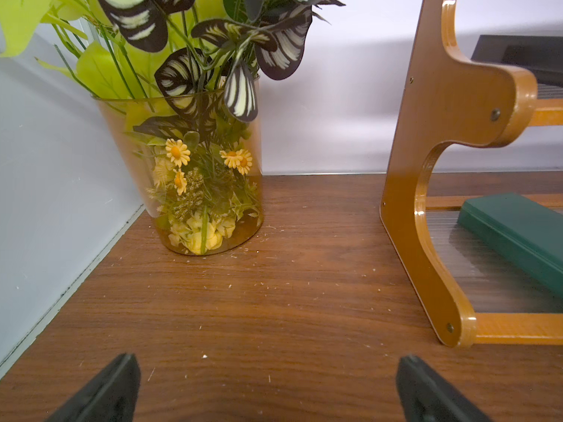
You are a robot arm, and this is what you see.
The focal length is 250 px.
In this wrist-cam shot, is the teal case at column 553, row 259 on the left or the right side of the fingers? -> Right
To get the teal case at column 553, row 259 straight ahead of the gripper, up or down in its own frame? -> Down
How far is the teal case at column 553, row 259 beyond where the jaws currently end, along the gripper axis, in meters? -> 0.106 m
